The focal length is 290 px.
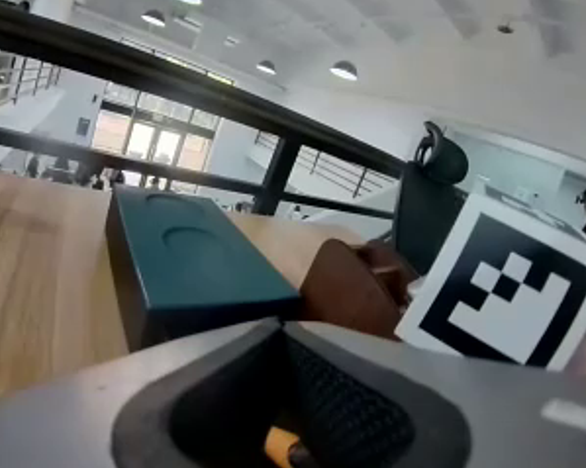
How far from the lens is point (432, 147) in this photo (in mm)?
882

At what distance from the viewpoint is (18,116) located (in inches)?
99.52

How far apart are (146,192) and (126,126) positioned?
251.14 inches

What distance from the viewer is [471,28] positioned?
3.668 metres

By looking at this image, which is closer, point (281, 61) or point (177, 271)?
point (177, 271)

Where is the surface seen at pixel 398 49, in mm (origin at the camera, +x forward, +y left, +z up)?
(5020, -2186, 3578)

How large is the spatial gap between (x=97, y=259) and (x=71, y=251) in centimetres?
3.2

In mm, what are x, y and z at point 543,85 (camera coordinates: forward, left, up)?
(3597, -4100, 2172)

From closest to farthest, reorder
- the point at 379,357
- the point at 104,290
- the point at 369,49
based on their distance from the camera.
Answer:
the point at 379,357
the point at 104,290
the point at 369,49

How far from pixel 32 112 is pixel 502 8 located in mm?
6669

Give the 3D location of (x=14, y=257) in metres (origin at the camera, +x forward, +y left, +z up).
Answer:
(0.240, 0.287, -0.038)

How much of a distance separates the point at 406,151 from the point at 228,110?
5.263 meters

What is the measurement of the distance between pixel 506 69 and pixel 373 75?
2551 mm

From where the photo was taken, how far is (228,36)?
5.230 metres

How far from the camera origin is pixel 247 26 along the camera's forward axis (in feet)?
17.431

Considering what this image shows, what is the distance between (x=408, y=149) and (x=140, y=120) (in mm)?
5386

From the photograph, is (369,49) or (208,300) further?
(369,49)

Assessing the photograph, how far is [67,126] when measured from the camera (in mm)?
4892

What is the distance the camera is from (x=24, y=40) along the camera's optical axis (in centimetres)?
32.8

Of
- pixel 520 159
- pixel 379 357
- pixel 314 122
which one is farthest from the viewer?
pixel 520 159

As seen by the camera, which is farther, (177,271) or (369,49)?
(369,49)

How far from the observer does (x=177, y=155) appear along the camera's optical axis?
577.6 centimetres

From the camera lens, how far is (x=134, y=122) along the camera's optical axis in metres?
5.307
